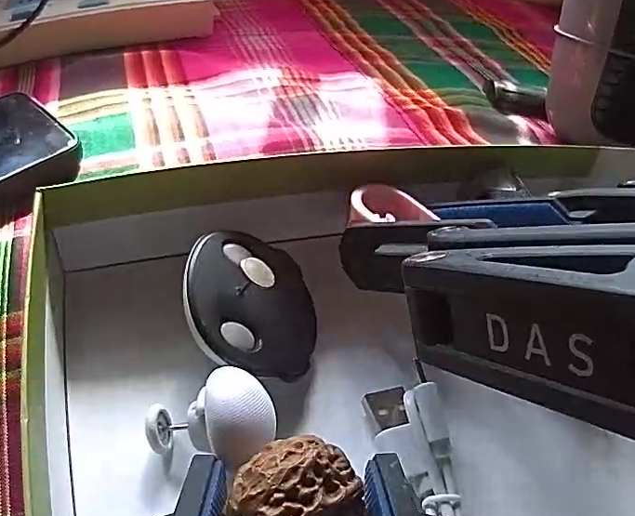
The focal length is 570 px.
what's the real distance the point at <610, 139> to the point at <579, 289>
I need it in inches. 9.4 inches.
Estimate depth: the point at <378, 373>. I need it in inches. 6.3 inches.
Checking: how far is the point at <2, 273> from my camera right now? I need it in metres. 0.172 metres.
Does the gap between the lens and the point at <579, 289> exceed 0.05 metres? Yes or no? Yes.
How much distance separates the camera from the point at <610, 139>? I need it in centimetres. 26.0 centimetres.
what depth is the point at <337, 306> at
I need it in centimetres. 17.6 centimetres.
